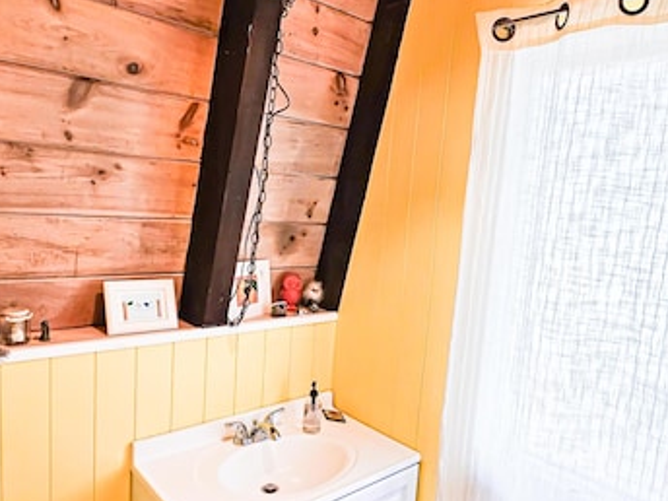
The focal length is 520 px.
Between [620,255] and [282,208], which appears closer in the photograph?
[620,255]

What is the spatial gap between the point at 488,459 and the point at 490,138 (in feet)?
2.96

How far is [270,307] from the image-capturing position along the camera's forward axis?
6.51ft

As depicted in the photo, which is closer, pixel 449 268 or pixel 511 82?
pixel 511 82

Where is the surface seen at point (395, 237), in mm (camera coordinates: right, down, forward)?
(218, -42, 1841)

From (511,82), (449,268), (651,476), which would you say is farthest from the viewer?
(449,268)

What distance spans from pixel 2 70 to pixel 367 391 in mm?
1500

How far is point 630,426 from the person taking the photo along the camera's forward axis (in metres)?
1.20

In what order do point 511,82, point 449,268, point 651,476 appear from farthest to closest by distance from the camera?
point 449,268, point 511,82, point 651,476

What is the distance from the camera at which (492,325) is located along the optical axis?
144 centimetres

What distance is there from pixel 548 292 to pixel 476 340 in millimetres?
251

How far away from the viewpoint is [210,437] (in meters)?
1.79

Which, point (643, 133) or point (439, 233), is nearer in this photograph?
point (643, 133)

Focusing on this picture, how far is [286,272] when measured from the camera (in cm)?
207

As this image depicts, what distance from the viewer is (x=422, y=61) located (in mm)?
1707

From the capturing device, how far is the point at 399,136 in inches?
70.9

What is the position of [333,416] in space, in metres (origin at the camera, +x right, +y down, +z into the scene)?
(0.00, 0.64, 2.01)

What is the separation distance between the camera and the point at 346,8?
1649mm

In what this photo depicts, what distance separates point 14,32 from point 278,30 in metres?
0.61

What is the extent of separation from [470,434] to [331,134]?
1.08 meters

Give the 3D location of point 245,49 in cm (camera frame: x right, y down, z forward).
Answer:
(-23, -52, 138)

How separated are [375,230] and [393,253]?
0.40 ft

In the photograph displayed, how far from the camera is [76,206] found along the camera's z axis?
4.82ft
